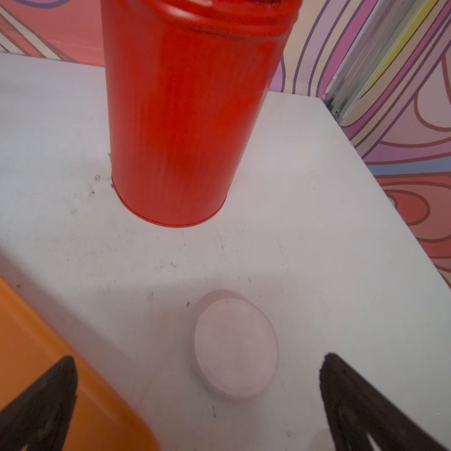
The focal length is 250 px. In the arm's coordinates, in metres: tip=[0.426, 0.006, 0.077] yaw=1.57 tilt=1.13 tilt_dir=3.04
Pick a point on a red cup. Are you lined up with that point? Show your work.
Red cup: pixel (185, 116)
Spot straight below the gripper: (177, 391)
Error right in the picture ≈ -0.018 m (measured parallel to the ground, though from here the point appears right of the landing spot)
Error up in the picture ≈ 0.106 m
Picture right, in the arm's axes = (cos(yaw), sin(yaw)) = (cos(1.57), sin(1.57)) = (0.001, 1.000)
Picture up, in the arm's axes = (-sin(yaw), cos(yaw)) = (-1.000, 0.001)
Move = error right × picture right + error up × picture up = -0.018 × (0.001, 1.000) + 0.106 × (-1.000, 0.001) = (-0.106, -0.018) m
Target = tip + move = (0.426, 0.006) + (-0.106, -0.018) = (0.320, -0.012) m
Length of the move = √((-0.106)² + (-0.018)²) = 0.108 m
Lined up (within 0.02 m)? 0.108 ≥ 0.02, so no
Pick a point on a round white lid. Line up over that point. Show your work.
Round white lid: pixel (235, 343)
Spot straight below the gripper: (177, 391)
Error right in the picture ≈ 0.032 m
Error up in the picture ≈ 0.024 m
Picture right, in the arm's axes = (cos(yaw), sin(yaw)) = (cos(1.57), sin(1.57)) = (0.001, 1.000)
Picture up, in the arm's axes = (-sin(yaw), cos(yaw)) = (-1.000, 0.001)
Move = error right × picture right + error up × picture up = 0.032 × (0.001, 1.000) + 0.024 × (-1.000, 0.001) = (-0.024, 0.032) m
Target = tip + move = (0.426, 0.006) + (-0.024, 0.032) = (0.402, 0.038) m
Length of the move = √((-0.024)² + 0.032²) = 0.040 m
Lined up before the move (within 0.02 m)? 0.040 ≥ 0.02, so no
